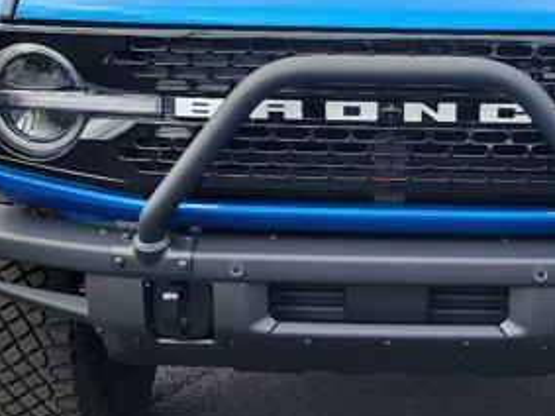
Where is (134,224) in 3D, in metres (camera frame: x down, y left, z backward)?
(0.03, 0.30, -2.09)

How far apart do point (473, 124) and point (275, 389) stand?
152cm

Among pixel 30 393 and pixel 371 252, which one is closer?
pixel 371 252

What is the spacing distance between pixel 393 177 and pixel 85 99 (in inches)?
26.8

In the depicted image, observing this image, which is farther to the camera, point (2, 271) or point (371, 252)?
point (2, 271)

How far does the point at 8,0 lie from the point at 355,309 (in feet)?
3.35

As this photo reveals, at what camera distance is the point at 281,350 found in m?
2.03

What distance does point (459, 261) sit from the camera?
6.20 ft

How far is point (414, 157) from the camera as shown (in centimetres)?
199

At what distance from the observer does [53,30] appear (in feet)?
6.82

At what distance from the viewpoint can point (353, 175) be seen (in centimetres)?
201

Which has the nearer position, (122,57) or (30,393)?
(122,57)

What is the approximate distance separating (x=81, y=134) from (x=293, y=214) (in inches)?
19.6

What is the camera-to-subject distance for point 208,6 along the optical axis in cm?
198

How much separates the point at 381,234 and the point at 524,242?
30 cm

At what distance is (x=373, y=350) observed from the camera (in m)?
2.00

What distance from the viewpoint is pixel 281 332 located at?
6.53 ft

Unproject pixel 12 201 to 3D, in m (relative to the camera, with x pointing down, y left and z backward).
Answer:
(-0.02, 0.59, -2.23)

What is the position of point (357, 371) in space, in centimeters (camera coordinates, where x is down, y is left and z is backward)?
(37, -19, -218)

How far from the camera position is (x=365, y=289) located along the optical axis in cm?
196

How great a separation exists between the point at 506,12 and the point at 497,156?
0.30 m
